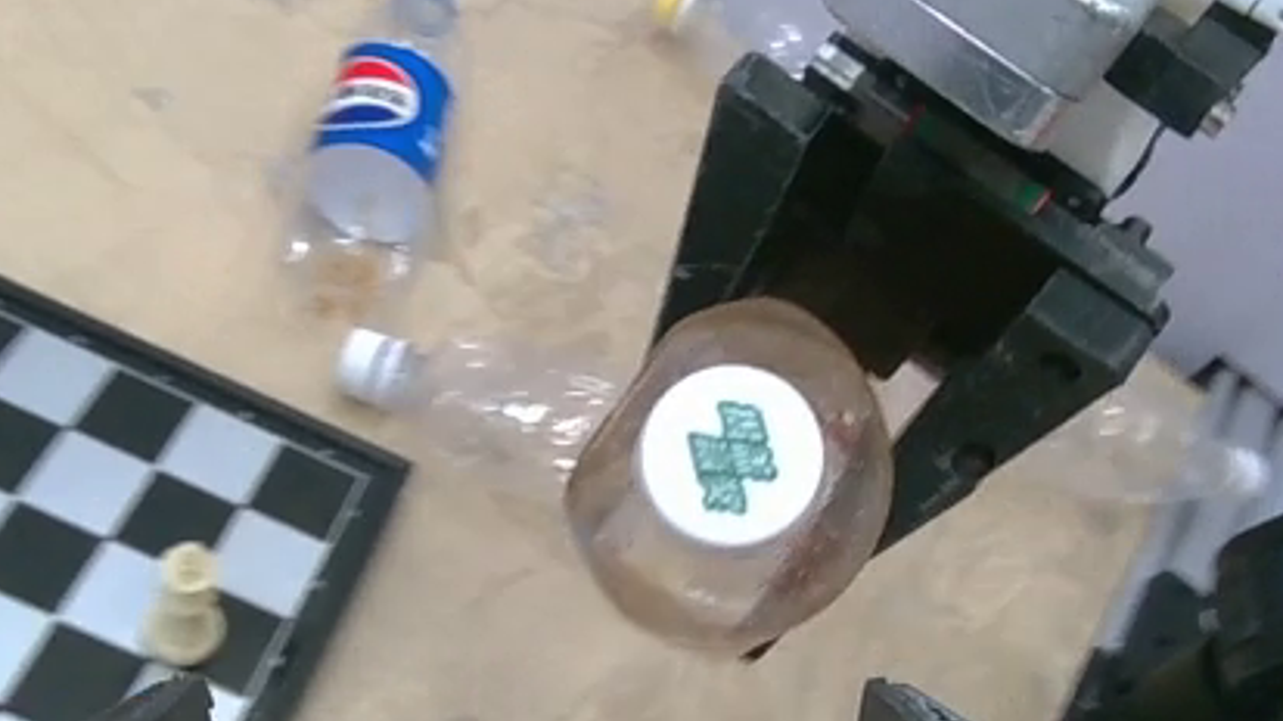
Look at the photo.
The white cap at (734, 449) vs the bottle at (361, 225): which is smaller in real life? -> The white cap
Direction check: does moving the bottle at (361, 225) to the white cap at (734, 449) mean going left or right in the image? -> Right
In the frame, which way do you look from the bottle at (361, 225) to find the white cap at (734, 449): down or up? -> Down
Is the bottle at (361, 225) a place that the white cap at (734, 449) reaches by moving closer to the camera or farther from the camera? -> Farther
